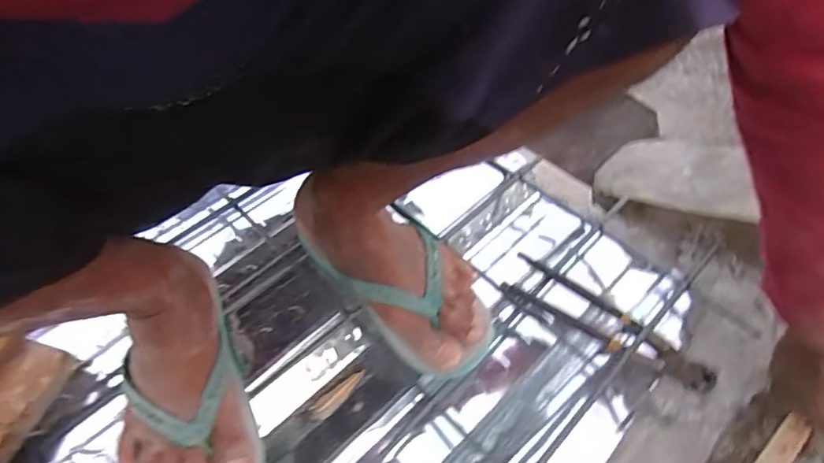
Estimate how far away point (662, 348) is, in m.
0.535
